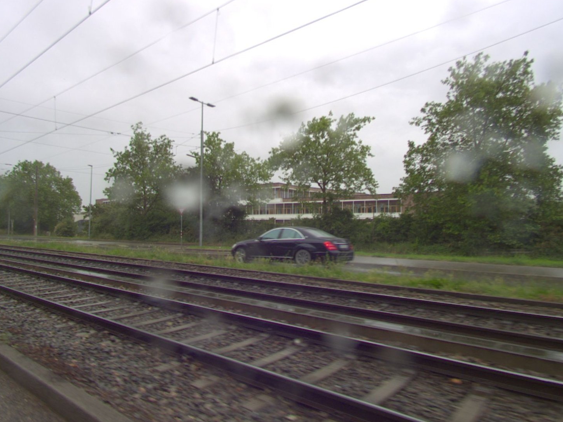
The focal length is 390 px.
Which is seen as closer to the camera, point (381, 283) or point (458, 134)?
point (381, 283)

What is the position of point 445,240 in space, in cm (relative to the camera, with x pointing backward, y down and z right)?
(-2971, 212, 1207)

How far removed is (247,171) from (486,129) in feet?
72.7

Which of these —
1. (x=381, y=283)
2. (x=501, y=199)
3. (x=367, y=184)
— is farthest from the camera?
(x=367, y=184)

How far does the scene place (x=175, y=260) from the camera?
14192 millimetres

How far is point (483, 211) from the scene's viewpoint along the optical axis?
26639 millimetres

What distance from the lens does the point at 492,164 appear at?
1048 inches

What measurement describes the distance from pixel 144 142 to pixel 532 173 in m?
38.9

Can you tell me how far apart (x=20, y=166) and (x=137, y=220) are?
1628 inches

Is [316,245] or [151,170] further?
[151,170]

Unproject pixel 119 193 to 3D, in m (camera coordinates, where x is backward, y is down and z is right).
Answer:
(-43.29, -1.95, -18.66)

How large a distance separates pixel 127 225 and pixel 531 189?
132 ft

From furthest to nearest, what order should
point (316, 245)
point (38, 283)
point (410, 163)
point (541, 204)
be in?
point (410, 163) > point (541, 204) > point (316, 245) > point (38, 283)

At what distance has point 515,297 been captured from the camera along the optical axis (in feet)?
24.6

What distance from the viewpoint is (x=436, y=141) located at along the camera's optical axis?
30.9 meters

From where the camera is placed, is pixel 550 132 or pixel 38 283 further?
pixel 550 132

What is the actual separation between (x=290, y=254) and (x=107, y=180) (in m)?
38.5

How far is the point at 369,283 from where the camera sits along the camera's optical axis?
30.7 feet

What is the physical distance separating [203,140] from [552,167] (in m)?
30.7

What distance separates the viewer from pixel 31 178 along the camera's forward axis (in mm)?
69833

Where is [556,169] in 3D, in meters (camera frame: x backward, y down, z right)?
(-27.03, -2.67, 18.04)

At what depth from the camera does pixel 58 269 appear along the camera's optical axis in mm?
13294

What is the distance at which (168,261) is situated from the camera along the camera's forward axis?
14172 mm
